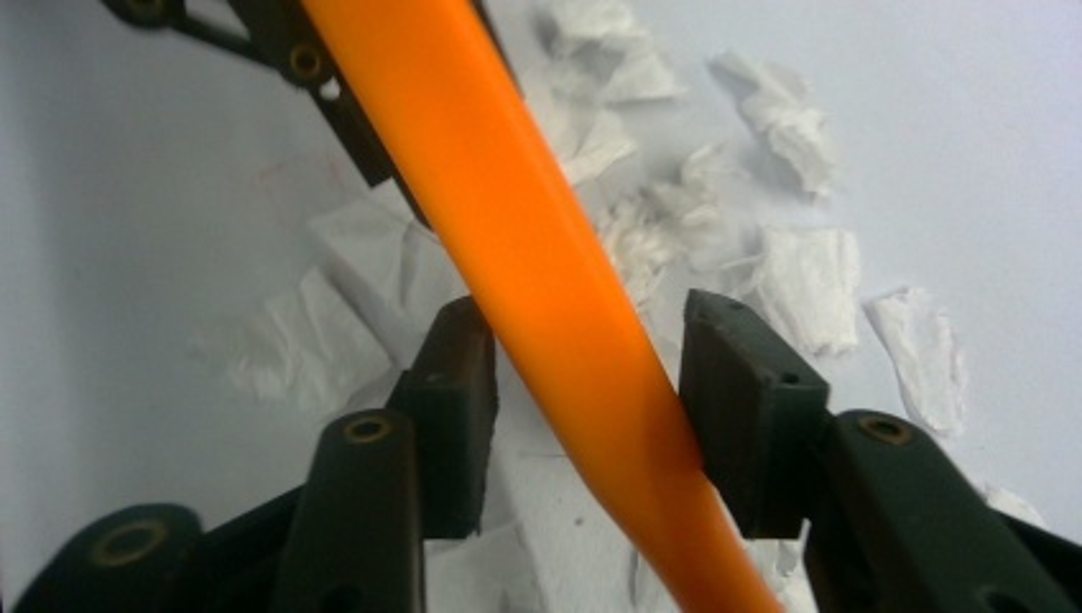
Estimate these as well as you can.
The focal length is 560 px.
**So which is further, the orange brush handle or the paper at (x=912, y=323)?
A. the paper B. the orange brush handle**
A

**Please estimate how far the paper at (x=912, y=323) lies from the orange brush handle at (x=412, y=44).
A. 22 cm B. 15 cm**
A

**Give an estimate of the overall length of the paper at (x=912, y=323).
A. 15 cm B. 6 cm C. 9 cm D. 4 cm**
B

